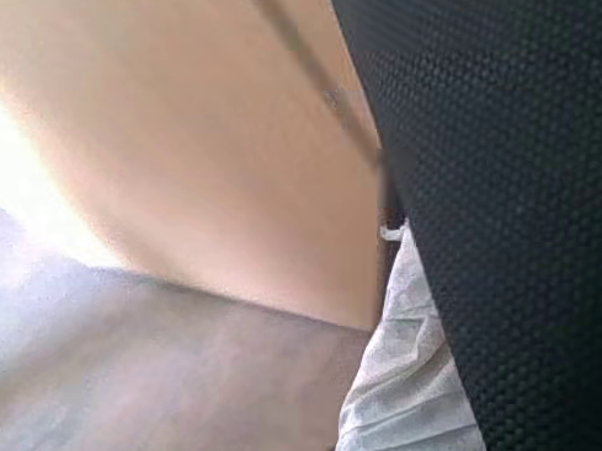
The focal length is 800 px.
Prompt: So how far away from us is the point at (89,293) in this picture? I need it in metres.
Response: 1.145 metres.

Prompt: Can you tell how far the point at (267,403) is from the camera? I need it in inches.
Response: 35.2 inches.

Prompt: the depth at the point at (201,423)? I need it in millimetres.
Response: 926 millimetres.

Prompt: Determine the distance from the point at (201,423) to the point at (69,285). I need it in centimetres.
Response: 35.0 centimetres.

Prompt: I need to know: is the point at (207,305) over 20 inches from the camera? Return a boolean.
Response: True

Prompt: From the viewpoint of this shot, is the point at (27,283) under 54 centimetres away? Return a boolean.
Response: False

